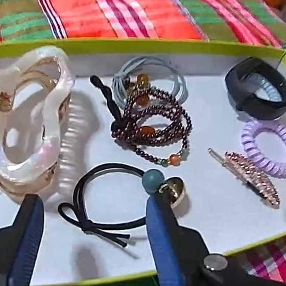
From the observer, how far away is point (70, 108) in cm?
20.4

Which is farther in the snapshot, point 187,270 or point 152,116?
point 152,116

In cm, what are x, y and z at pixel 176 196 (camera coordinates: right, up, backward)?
(1.9, -3.0, -17.4)

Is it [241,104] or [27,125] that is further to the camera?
[241,104]

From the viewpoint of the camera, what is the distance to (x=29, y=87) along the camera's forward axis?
0.205 m

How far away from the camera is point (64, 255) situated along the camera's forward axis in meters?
0.152

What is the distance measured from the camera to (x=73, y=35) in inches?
9.38

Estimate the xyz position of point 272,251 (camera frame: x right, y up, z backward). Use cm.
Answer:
(8.6, -7.1, -18.5)

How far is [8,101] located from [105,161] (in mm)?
68

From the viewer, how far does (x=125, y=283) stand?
15.4 cm

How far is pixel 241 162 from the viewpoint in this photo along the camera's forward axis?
0.684ft

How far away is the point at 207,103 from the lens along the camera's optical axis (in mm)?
240

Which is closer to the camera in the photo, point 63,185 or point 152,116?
point 63,185

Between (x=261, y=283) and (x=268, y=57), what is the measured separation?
234 mm

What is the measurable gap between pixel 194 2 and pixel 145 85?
15.9cm

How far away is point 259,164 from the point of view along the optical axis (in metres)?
0.214
